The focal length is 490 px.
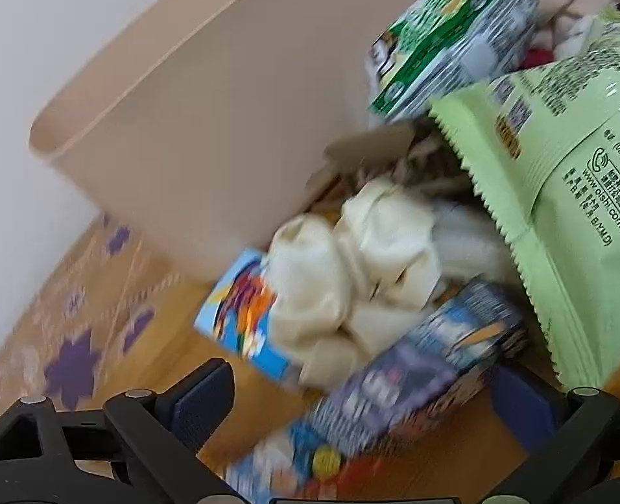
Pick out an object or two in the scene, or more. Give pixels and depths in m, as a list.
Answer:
- long printed box [398,391]: 0.126 m

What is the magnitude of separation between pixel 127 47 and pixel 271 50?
198mm

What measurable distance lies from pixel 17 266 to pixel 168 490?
42.8 cm

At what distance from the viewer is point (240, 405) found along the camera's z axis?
208mm

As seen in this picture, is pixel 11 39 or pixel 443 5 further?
pixel 11 39

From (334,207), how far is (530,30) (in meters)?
0.133

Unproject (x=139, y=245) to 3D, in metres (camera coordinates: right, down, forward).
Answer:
(-0.130, -0.005, 0.350)

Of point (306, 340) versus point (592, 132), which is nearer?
point (592, 132)

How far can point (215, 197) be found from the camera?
21.8 cm

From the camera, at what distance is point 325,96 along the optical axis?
0.228 metres

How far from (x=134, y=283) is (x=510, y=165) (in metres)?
0.267

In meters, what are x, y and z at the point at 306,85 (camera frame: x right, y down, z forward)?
(-0.003, -0.078, 0.218)

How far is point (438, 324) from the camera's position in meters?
0.135

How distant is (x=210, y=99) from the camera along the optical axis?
192mm

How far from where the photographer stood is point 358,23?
0.719ft

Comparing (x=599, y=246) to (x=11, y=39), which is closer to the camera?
(x=599, y=246)

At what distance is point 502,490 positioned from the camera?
0.062 meters

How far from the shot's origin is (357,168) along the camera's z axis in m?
0.205
